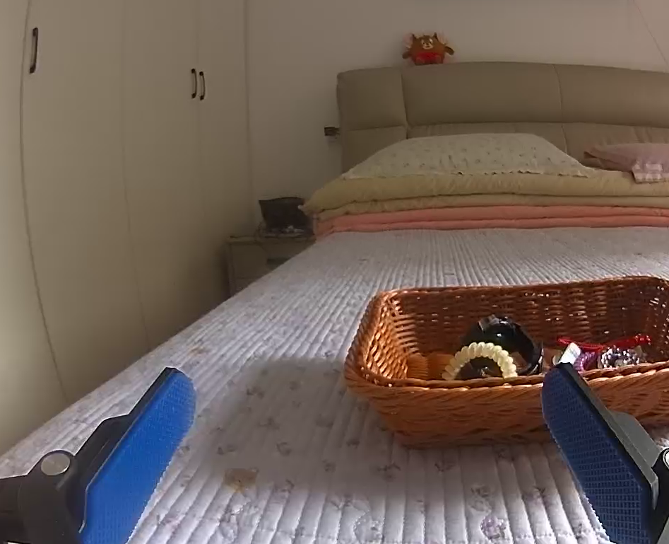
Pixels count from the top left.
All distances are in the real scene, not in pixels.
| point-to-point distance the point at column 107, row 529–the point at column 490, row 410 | 20 centimetres |
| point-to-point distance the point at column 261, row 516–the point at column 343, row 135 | 178 centimetres |
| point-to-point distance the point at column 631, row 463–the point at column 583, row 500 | 17 centimetres |
